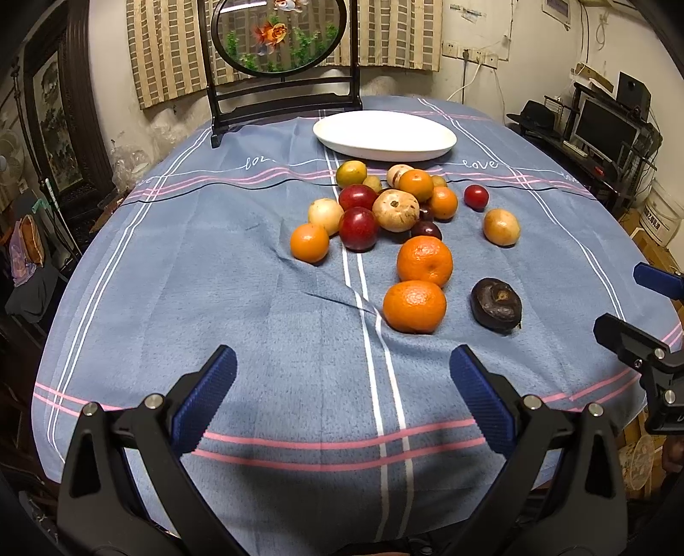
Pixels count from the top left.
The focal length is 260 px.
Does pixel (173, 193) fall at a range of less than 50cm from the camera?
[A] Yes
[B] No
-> A
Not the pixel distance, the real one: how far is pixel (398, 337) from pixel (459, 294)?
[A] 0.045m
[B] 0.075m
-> B
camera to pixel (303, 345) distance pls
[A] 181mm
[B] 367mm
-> A
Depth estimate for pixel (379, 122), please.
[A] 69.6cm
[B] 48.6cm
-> B
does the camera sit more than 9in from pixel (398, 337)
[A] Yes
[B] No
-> B
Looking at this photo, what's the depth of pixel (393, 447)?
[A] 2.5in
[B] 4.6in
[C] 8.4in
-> B
